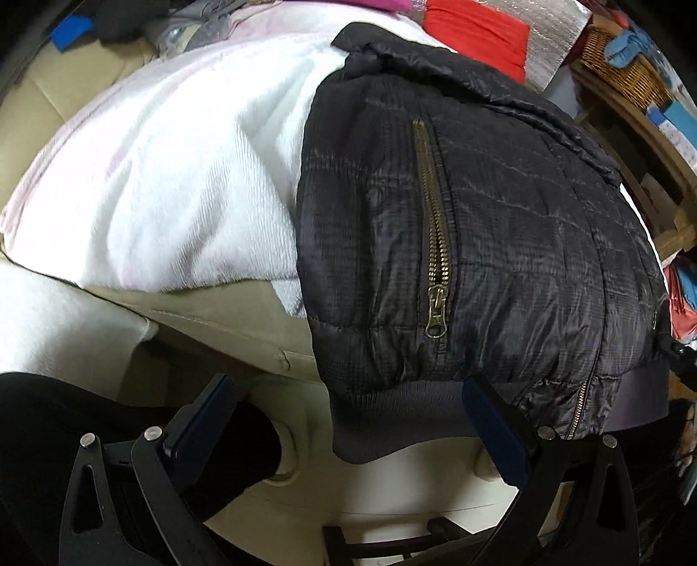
**distance from camera to the point at <344, 372>?**
~0.14 m.

**Figure out whether the point at <503, 96> or the cream leather sofa @ <227, 318> is nearer the camera.**
The cream leather sofa @ <227, 318>.

**Let me know the depth of the point at <377, 254>.**
~0.14 m.

**How much distance separates the camera from the point at <362, 105>?**
~0.16 m.

**What's the camera depth reading for the point at <482, 309>?**
~0.14 m.

